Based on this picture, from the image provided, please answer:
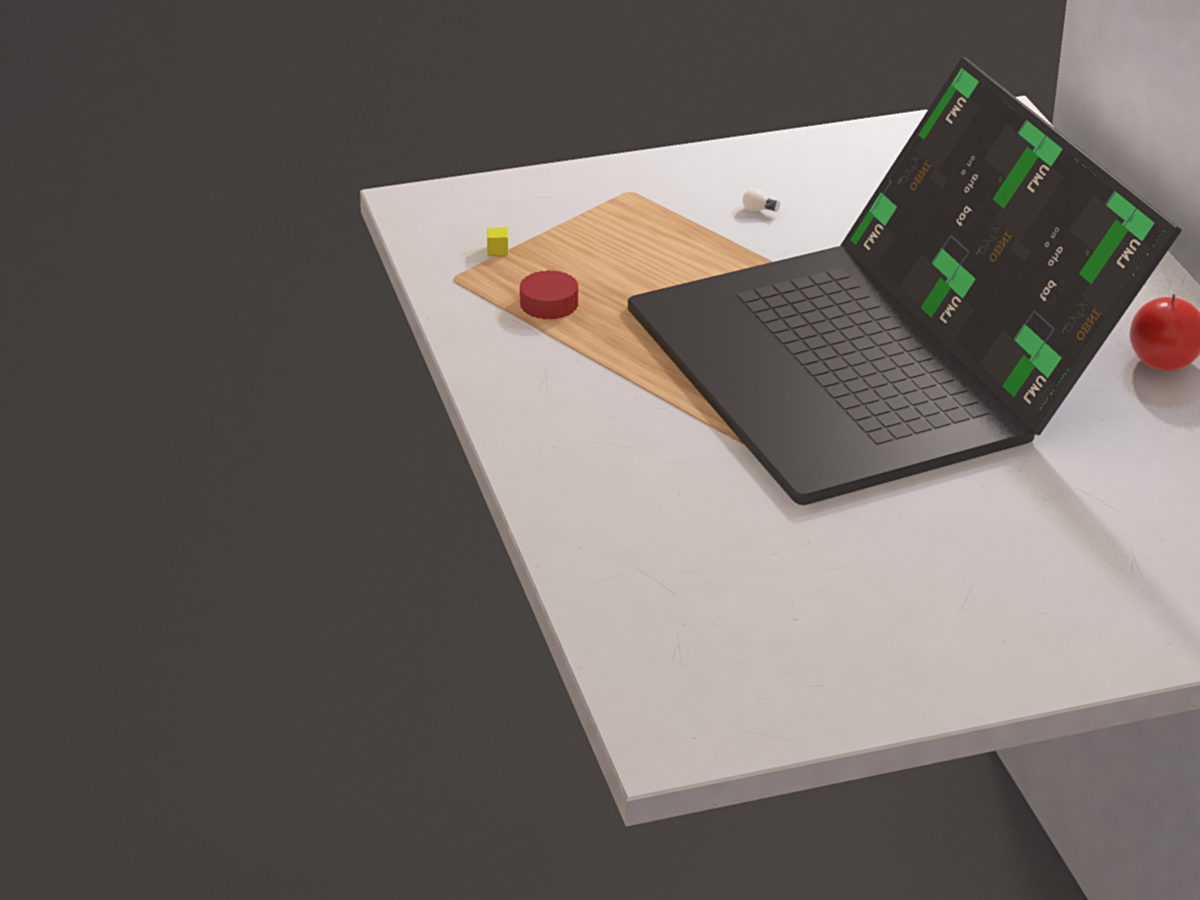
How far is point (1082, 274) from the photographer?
7.125ft

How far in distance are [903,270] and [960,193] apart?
89 millimetres

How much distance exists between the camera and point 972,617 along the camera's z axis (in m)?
1.985

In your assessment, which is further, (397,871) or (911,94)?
(911,94)

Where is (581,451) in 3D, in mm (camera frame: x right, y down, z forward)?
(-16, 1, 2166)

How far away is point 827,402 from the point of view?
220.3 cm

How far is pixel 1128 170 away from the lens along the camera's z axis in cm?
258.6

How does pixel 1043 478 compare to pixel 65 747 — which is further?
pixel 65 747

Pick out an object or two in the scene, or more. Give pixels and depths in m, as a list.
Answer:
- bulb (759, 201): 2.483 m
- laptop (922, 304): 2.313 m

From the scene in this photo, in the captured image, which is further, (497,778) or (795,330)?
(497,778)

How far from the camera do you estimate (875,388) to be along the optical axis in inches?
87.37

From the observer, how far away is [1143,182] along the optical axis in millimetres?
2558

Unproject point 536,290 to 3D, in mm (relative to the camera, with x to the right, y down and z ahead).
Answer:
(-58, -147, 2337)

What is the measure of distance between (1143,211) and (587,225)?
1.894 ft

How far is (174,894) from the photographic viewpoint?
300.6cm

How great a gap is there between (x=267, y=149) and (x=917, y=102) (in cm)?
118.3

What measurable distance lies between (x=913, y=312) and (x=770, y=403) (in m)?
0.201

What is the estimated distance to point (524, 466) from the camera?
2.148 m
